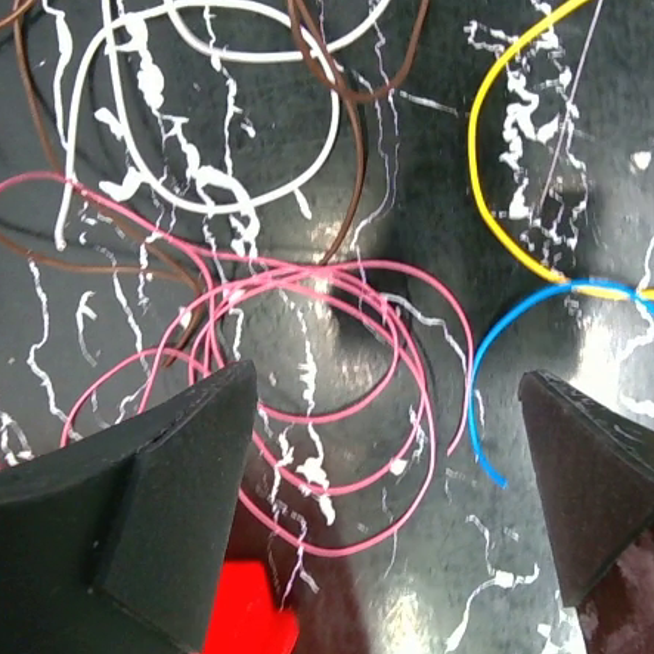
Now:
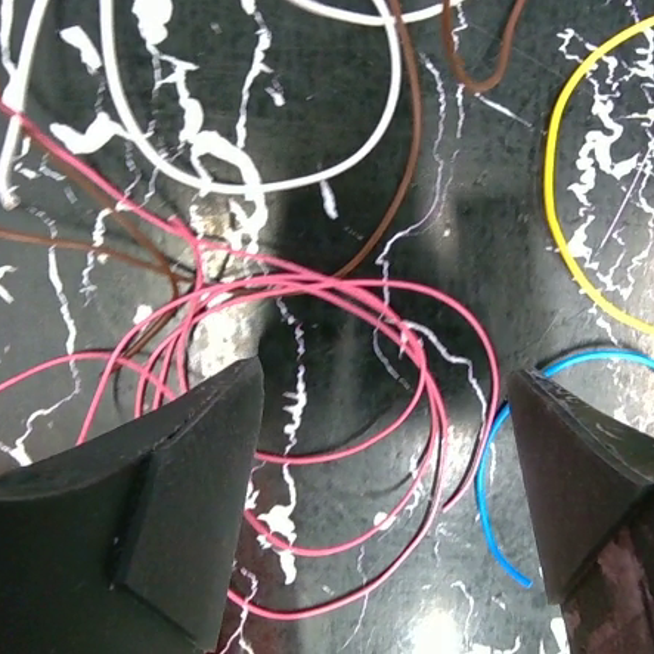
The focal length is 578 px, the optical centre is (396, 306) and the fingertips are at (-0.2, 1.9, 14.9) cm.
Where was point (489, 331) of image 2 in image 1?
[454, 292]
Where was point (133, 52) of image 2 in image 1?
[144, 118]
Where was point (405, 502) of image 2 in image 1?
[412, 448]
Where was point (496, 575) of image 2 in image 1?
[505, 508]
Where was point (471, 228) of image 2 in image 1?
[422, 207]
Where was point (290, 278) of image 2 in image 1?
[285, 271]
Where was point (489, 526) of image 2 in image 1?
[489, 465]
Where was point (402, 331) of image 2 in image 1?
[381, 303]
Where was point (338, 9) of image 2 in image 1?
[281, 51]
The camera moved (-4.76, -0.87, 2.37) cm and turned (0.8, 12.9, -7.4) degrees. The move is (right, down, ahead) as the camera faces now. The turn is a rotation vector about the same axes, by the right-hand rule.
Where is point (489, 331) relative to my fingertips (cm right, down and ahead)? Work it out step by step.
In image 1: (454, 292)
Lens distortion: small
Without the rotation = (454, 292) rotated by (-0.8, -12.9, 7.4) degrees = (324, 299)
Parallax in x = 324 − 489 = -165 px
Pixels from centre = 324 − 396 = -72 px
Depth = (focal length × move right − pixels from centre × move ahead) / parallax = (578 × (-4.76) − (-72) × 2.37) / (-165) = (-2751.28 − (-170.64)) / (-165) = -2580.64 / (-165) = 15.6 cm
Right of the camera = (x − centre x) × depth / focal length = (489 − 396) × 15.6 / 578 = 2.5 cm
Down from the camera = (y − centre y) × depth / focal length = (331 − 306) × 15.6 / 578 = 0.7 cm
Offset = (right, down, depth) − fingertips = (2.5, 0.7, 15.6) − (-0.2, 1.9, 14.9) = (2.7, -1.2, 0.7) cm
Would closing now pinch that exact spot? maybe
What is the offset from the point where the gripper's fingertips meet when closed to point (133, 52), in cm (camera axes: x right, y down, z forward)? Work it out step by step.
In image 1: (144, 118)
Lens distortion: small
Without the rotation = (144, 118) rotated by (-0.8, -12.9, 7.4) degrees = (3, 59)
Parallax in x = 3 − 133 = -130 px
Pixels from centre = 3 − 396 = -393 px
Depth = (focal length × move right − pixels from centre × move ahead) / parallax = (578 × (-4.76) − (-393) × 2.37) / (-130) = (-2751.28 − (-931.41)) / (-130) = -1819.87 / (-130) = 14.0 cm
Right of the camera = (x − centre x) × depth / focal length = (133 − 396) × 14.0 / 578 = -6.4 cm
Down from the camera = (y − centre y) × depth / focal length = (52 − 306) × 14.0 / 578 = -6.2 cm
Offset = (right, down, depth) − fingertips = (-6.4, -6.2, 14.0) − (-0.2, 1.9, 14.9) = (-6.2, -8.1, -0.9) cm
Would closing now pinch that exact spot? no
